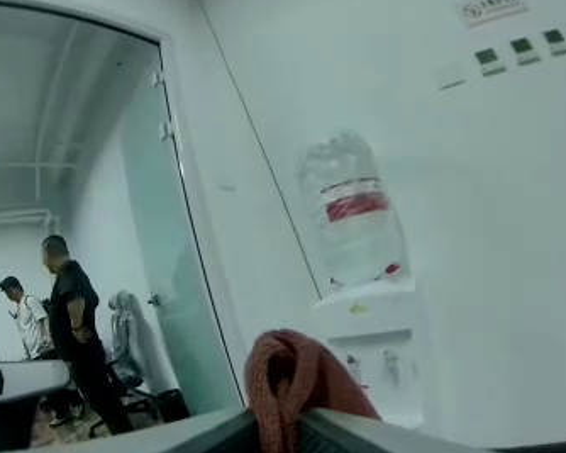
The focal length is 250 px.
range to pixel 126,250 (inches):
83
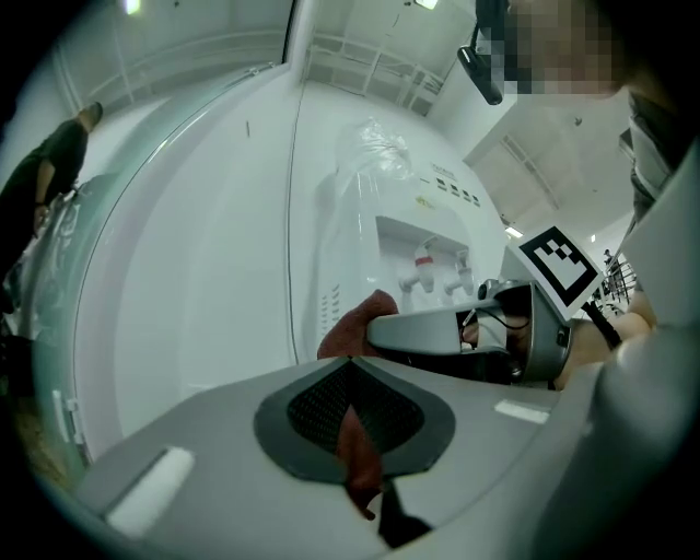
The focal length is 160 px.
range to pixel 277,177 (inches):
22
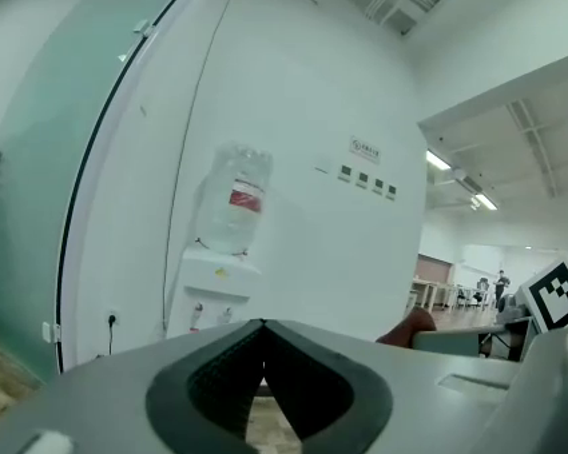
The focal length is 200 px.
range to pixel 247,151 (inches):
29
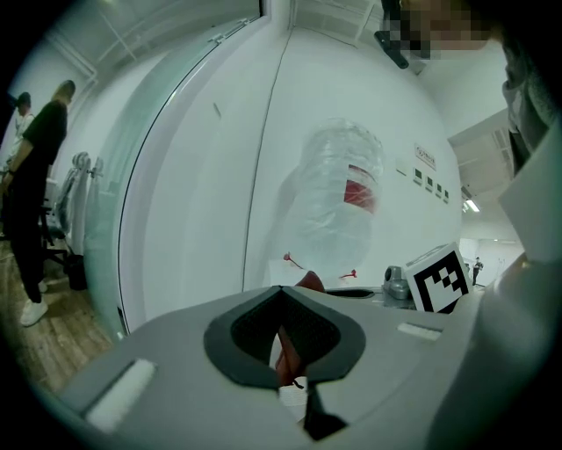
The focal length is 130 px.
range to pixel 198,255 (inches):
20
